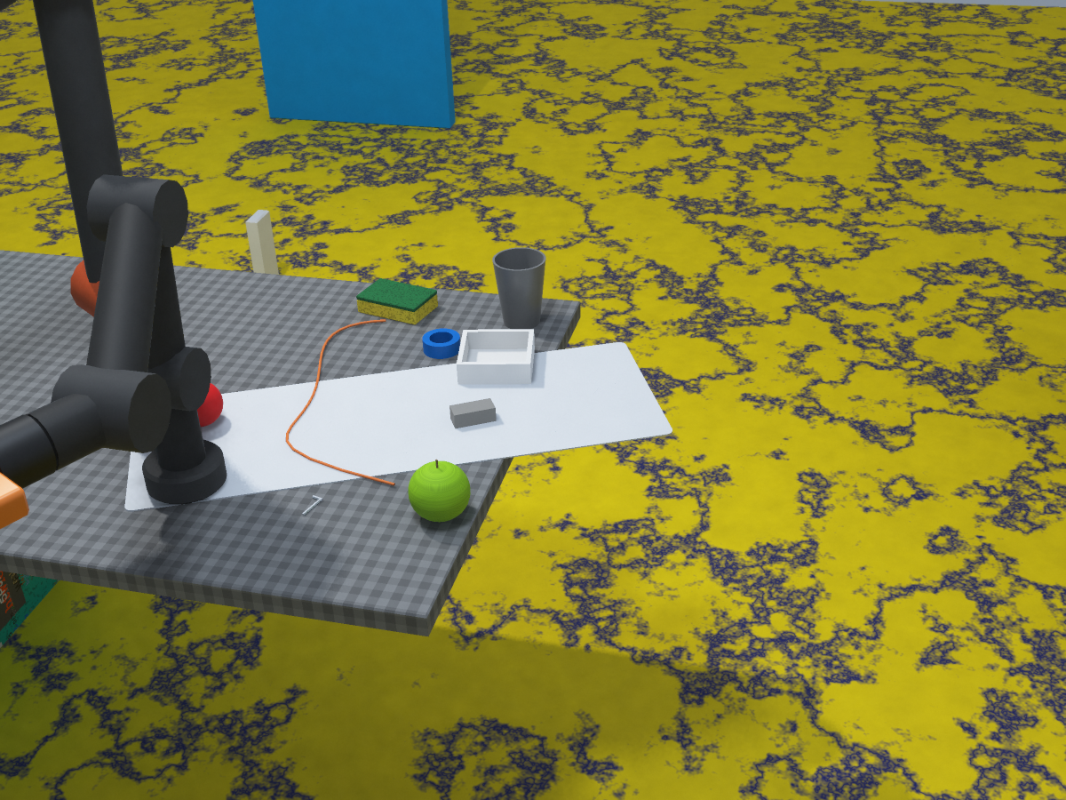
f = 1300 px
When the tray at pixel (x=496, y=356) and the spot at (x=933, y=541) are compared by camera distance, the farther is the spot at (x=933, y=541).
The range from the camera to the spot at (x=505, y=318) is 1.81 meters.
Along the camera's viewing axis, the cup at pixel (x=520, y=285) is 1.77 meters out.
The scene depth at the block at pixel (x=473, y=413) is 1.60 meters.
